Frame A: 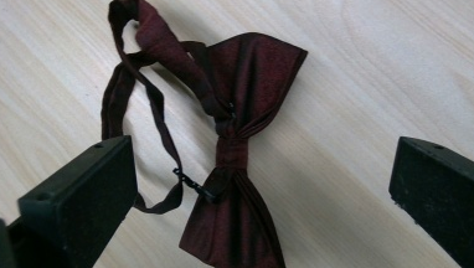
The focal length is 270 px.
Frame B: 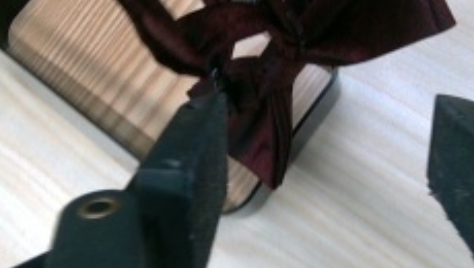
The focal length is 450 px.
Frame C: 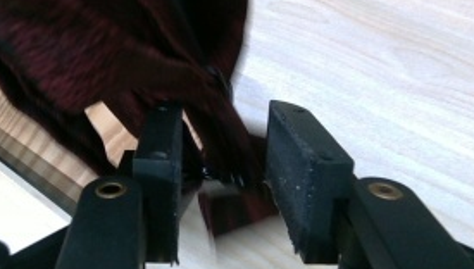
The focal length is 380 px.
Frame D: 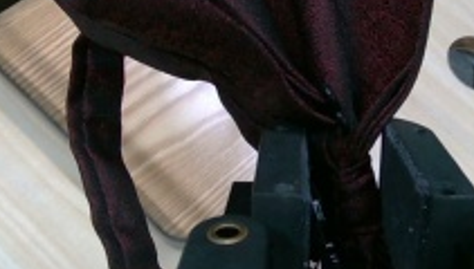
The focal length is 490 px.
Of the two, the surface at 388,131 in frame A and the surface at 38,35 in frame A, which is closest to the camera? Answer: the surface at 388,131 in frame A
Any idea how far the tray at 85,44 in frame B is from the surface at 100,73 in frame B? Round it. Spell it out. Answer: two centimetres
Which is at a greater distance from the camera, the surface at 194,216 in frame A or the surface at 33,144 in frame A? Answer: the surface at 33,144 in frame A
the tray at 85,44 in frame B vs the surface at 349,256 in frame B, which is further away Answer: the tray at 85,44 in frame B
